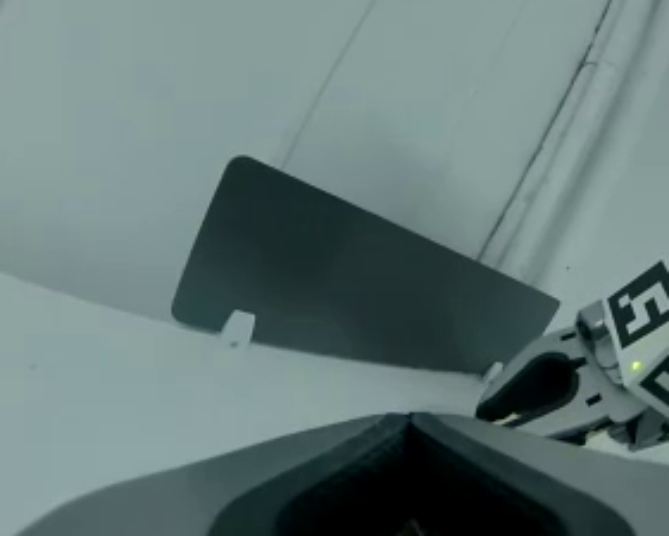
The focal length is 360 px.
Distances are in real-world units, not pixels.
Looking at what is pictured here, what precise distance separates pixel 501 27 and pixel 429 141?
0.286 metres

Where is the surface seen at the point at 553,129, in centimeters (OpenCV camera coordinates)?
(51.1, -33.1, 71.1)

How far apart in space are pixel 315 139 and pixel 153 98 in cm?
24.5

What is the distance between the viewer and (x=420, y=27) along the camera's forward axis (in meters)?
0.525

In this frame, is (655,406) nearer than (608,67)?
Yes

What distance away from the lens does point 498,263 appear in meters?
0.765

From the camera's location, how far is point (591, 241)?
31.10 inches

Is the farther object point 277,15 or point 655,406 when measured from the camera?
point 277,15

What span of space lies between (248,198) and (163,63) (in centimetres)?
23.0

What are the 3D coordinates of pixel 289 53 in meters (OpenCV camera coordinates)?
(-0.076, -0.314, 0.485)

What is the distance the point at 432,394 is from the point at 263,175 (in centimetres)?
48.0

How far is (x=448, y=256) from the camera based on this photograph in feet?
1.942

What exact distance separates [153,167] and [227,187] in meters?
0.153

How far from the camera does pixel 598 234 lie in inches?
33.44

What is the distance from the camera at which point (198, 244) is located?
44.7 centimetres

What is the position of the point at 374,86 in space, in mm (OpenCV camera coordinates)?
(59, -299, 549)

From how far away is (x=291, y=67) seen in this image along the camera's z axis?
19.52 inches

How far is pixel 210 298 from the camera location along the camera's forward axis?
0.483 metres

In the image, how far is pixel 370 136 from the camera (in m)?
0.585

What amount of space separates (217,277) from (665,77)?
4.398 feet

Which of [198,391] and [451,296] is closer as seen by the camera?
[198,391]

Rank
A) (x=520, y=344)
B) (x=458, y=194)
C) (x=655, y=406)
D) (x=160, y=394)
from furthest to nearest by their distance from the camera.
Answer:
(x=520, y=344) → (x=458, y=194) → (x=160, y=394) → (x=655, y=406)

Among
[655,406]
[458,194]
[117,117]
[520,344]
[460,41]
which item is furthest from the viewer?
[520,344]
